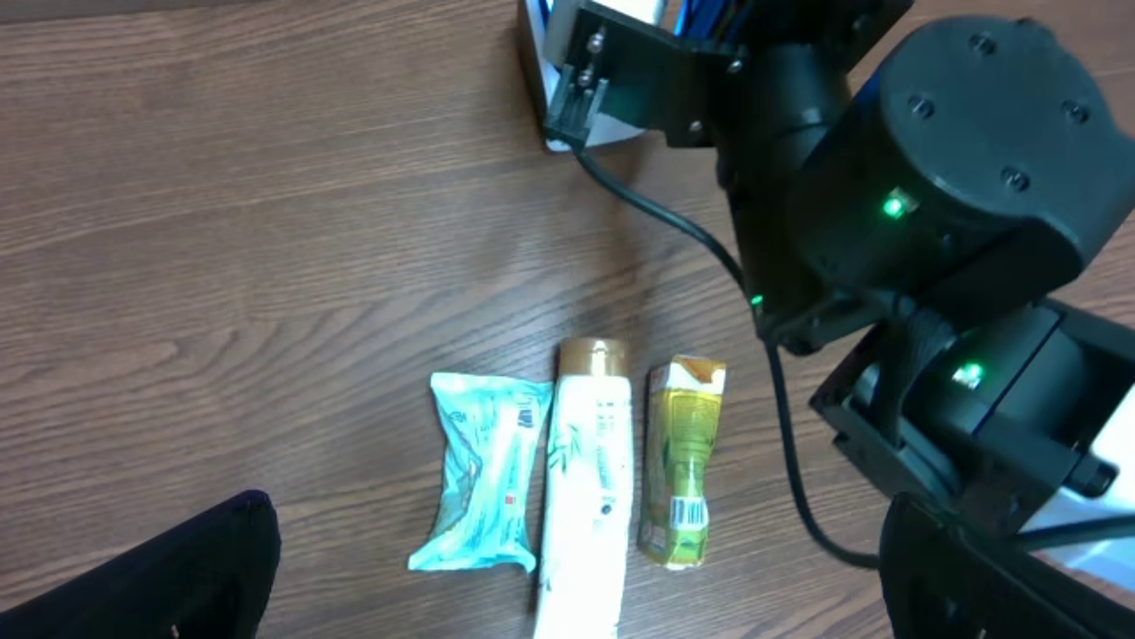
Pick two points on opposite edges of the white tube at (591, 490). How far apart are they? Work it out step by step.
True span: about 5.5 cm
Endpoints: (547, 487), (632, 493)
Apparent span = sqrt((632 - 547)^2 + (493 - 487)^2) = 85 px
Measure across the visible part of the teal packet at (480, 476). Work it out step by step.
True span: about 12.4 cm
Endpoints: (471, 569), (490, 377)
Apparent span = sqrt((490 - 471)^2 + (569 - 377)^2) = 193 px
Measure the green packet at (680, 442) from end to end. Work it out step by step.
True span: about 13.1 cm
Endpoints: (667, 566), (690, 358)
Apparent span = sqrt((690 - 667)^2 + (566 - 358)^2) = 209 px
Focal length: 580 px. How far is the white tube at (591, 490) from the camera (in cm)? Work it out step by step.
Distance from the camera = focal length * true span / apparent span = 580 * 5.5 / 85 = 37.5 cm
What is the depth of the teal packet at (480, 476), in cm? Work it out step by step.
Distance from the camera = focal length * true span / apparent span = 580 * 12.4 / 193 = 37.3 cm
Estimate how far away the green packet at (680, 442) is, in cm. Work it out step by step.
Distance from the camera = focal length * true span / apparent span = 580 * 13.1 / 209 = 36.4 cm
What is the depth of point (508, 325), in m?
0.425
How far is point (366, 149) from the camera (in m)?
0.436
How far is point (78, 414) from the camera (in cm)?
37.2
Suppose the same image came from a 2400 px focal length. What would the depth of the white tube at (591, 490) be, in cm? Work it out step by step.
Distance from the camera = focal length * true span / apparent span = 2400 * 5.5 / 85 = 155.3 cm
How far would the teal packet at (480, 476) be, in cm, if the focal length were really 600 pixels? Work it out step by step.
Distance from the camera = focal length * true span / apparent span = 600 * 12.4 / 193 = 38.5 cm
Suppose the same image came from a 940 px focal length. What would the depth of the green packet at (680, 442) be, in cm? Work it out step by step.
Distance from the camera = focal length * true span / apparent span = 940 * 13.1 / 209 = 58.9 cm
